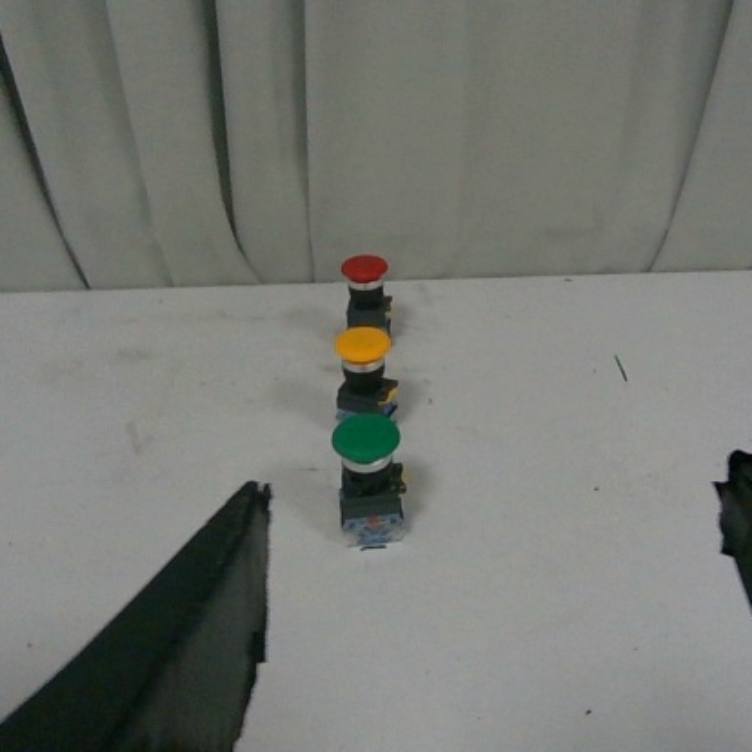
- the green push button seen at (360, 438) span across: 0.036 m
